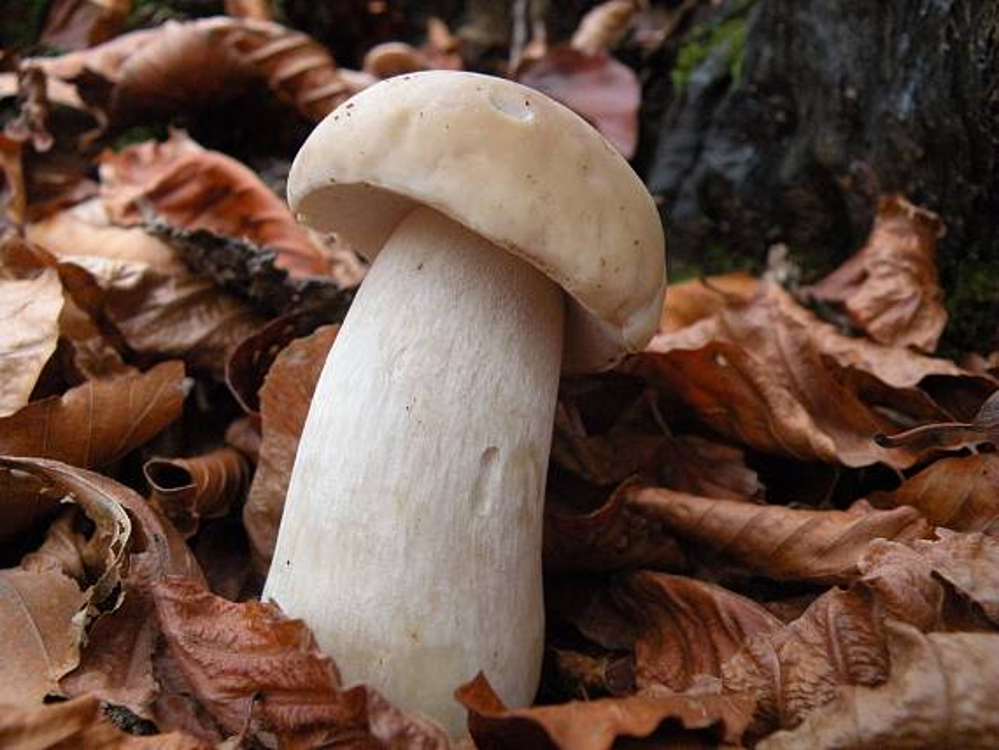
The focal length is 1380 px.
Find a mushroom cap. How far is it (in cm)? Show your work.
Location: (495, 193)
Edge pixels: (330, 116), (663, 274)
Size in the image = √((663 − 330)² + (274 − 116)²) = 369 px
True size ≈ 6.4 cm
Depth = focal length × true size ÷ size in the image = 1380 × 6.4 ÷ 369 = 23.9 cm
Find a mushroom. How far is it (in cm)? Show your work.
Location: (454, 375)
Edge pixels: (396, 701), (502, 81)
Size in the image = √((502 − 396)² + (701 − 81)²) = 629 px
True size ≈ 11.4 cm
Depth = focal length × true size ÷ size in the image = 1380 × 11.4 ÷ 629 = 25.0 cm
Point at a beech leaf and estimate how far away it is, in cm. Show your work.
Location: (274, 673)
Edge pixels: (158, 610), (442, 747)
Size in the image = √((442 − 158)² + (747 − 610)²) = 315 px
True size ≈ 5.4 cm
Depth = focal length × true size ÷ size in the image = 1380 × 5.4 ÷ 315 = 23.7 cm
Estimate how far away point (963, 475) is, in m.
0.279
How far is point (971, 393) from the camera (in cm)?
32.3
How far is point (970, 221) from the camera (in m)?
0.346
